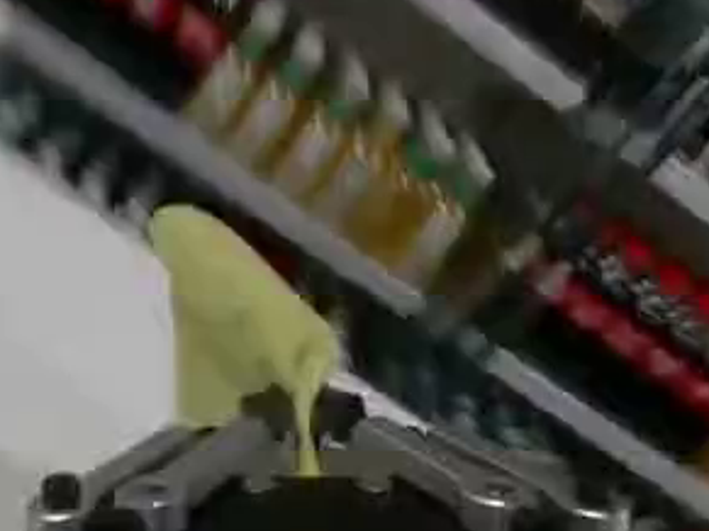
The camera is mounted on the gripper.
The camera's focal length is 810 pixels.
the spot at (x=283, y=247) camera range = 1267 millimeters
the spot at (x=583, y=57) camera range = 1118 millimeters
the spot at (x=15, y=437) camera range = 353 millimeters
